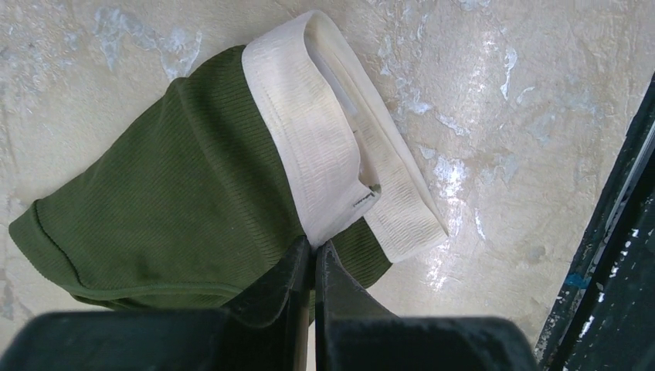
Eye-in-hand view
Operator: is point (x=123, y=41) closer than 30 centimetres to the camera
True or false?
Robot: true
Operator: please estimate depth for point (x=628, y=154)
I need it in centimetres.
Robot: 18.1 centimetres
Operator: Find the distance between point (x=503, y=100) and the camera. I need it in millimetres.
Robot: 177 millimetres
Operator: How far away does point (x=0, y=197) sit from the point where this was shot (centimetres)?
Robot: 22.1 centimetres
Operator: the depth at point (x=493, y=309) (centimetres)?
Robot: 22.2 centimetres
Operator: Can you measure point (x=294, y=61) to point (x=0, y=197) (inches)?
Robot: 8.9 inches
